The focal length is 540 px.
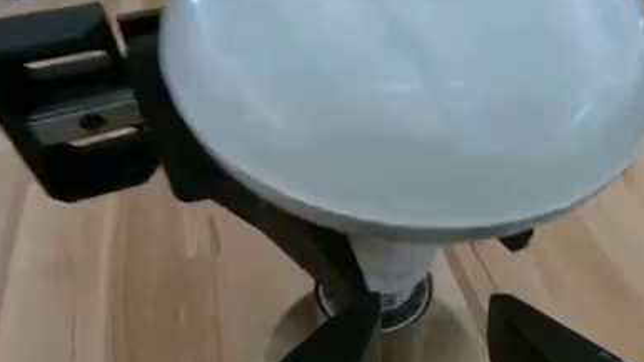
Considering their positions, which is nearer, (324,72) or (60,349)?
(324,72)

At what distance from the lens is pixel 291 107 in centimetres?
9.2

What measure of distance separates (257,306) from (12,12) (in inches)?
14.76

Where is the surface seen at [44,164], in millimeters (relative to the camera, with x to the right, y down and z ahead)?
(-75, -4, 160)

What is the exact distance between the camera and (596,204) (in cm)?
30.6

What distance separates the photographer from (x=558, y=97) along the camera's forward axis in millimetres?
90

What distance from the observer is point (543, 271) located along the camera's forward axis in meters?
0.27

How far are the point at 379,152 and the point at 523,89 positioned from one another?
0.03 m

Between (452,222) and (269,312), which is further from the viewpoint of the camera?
(269,312)

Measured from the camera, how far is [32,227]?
1.028ft

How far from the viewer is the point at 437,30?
9.3 centimetres

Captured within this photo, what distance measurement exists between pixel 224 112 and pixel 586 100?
0.203ft

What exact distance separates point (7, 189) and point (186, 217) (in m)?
0.11

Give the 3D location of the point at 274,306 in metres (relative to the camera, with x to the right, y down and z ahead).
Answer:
(-0.023, 0.062, 0.268)

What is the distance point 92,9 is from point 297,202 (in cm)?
9.0

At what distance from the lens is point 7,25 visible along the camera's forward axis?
144 mm

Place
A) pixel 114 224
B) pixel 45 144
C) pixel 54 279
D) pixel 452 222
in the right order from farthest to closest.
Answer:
pixel 114 224
pixel 54 279
pixel 45 144
pixel 452 222

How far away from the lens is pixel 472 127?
87 mm

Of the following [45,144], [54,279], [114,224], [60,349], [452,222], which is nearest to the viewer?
[452,222]

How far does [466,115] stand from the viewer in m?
0.09

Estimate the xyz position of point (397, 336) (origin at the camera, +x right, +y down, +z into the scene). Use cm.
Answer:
(2.6, 5.2, 17.8)

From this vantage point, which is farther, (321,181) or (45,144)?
(45,144)
